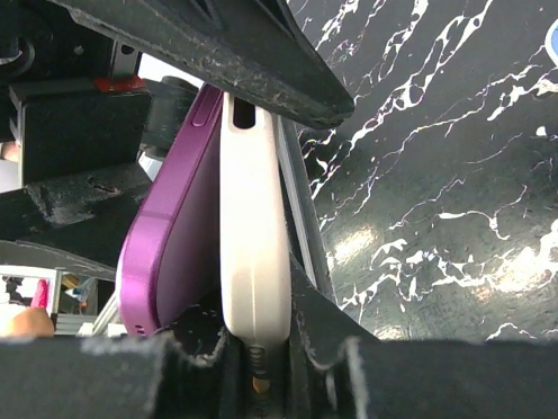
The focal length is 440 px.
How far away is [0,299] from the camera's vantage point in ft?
8.928

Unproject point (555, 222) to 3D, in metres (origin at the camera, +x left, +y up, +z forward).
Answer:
(-0.146, -0.007, 0.234)

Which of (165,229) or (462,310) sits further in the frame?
(462,310)

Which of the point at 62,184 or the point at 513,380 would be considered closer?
the point at 513,380

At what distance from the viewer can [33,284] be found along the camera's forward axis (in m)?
2.774

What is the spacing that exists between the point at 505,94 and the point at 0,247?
27.8 centimetres

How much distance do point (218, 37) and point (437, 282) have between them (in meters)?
0.241

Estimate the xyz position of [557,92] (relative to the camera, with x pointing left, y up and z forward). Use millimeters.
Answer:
(-154, 65, 244)

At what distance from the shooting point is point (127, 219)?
17.4 centimetres

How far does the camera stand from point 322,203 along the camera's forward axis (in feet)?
1.340

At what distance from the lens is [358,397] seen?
0.117ft

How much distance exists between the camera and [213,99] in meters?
0.108

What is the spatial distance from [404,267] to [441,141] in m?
0.092

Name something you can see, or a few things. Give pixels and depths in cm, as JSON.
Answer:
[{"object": "white phone case", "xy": [255, 241], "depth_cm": 7.6}]

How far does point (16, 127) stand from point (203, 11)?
0.099 metres

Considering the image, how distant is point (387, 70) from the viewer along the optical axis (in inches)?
14.33

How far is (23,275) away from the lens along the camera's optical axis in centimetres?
274.8

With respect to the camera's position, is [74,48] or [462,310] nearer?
[74,48]
